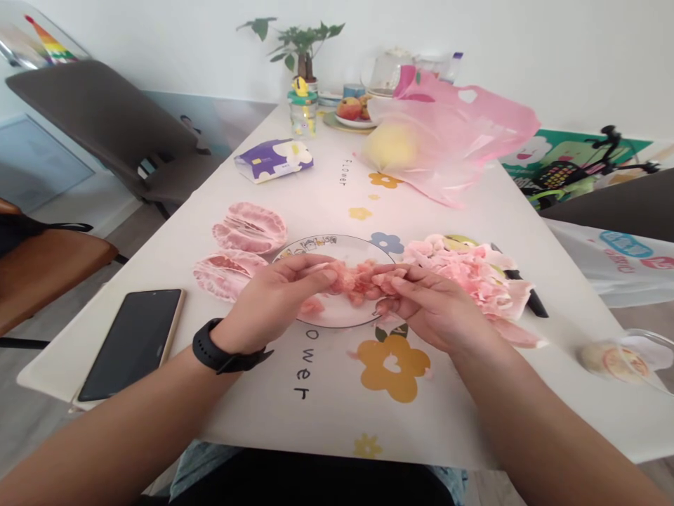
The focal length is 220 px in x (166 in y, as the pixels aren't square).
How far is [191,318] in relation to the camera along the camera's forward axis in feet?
1.00

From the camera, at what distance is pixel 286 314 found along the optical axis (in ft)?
0.63

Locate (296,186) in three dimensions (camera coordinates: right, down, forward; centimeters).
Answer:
(-10.0, -21.4, 53.3)

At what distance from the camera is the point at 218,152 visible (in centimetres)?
131.7

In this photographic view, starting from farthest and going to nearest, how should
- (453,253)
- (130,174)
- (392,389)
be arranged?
(130,174) → (453,253) → (392,389)

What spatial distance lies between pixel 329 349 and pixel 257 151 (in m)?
0.55

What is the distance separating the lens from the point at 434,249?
0.37 m

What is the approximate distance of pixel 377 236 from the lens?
439 mm

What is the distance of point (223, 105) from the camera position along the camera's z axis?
1085mm

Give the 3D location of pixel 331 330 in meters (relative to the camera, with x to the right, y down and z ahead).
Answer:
(-0.008, 0.145, 0.309)

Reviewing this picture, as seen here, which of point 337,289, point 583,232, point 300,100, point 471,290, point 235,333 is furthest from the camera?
point 583,232

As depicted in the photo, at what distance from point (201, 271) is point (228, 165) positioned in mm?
440

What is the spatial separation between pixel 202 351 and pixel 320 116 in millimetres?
1024

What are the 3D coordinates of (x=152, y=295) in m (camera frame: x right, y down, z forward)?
(-0.272, 0.082, 0.317)

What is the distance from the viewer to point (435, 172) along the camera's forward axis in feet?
1.51

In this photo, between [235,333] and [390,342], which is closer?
[235,333]

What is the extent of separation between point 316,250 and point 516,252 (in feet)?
1.30

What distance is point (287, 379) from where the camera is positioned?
0.874 ft

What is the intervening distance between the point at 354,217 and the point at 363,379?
14.52 inches

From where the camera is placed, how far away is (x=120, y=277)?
0.34 meters

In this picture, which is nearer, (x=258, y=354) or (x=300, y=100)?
(x=258, y=354)

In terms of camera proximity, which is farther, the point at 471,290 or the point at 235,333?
the point at 471,290

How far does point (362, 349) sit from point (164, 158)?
4.816ft
